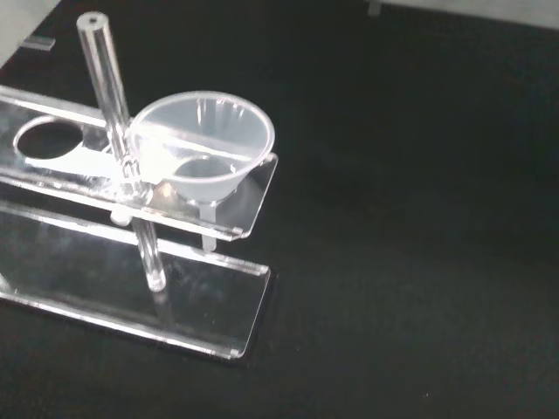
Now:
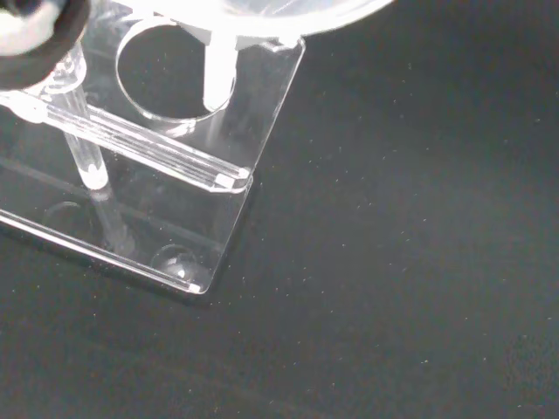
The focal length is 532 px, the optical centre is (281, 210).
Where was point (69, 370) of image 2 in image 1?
out of view
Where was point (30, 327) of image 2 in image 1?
[113, 395]
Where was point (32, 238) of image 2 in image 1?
[113, 331]
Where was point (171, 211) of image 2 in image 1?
[212, 301]
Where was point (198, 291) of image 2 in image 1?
[237, 354]
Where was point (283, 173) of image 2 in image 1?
[293, 266]
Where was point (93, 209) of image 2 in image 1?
[155, 305]
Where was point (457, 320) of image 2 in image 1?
[448, 362]
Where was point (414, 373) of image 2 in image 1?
[419, 407]
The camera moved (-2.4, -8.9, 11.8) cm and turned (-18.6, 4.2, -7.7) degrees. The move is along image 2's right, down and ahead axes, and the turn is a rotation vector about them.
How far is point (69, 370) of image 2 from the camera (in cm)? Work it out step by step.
Same point in image 1: out of view, so can't triangulate
Depth ≈ 33.0 cm
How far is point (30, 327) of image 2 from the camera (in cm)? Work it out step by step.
Same point in image 1: (113, 395)
Lens distortion: small
Corrected for the turn = (113, 395) rotated by (18.6, -4.2, 7.7) degrees = (67, 192)
Parallax in y = 192 − 327 = -135 px
Pixels from centre = 192 − 210 = -18 px
Depth = (focal length × move down − pixels from centre × move ahead) / parallax = (532 × (-8.9) − (-18) × 11.8) / (-135) = (-4734.8 − (-212.4)) / (-135) = -4522.4 / (-135) = 33.5 cm
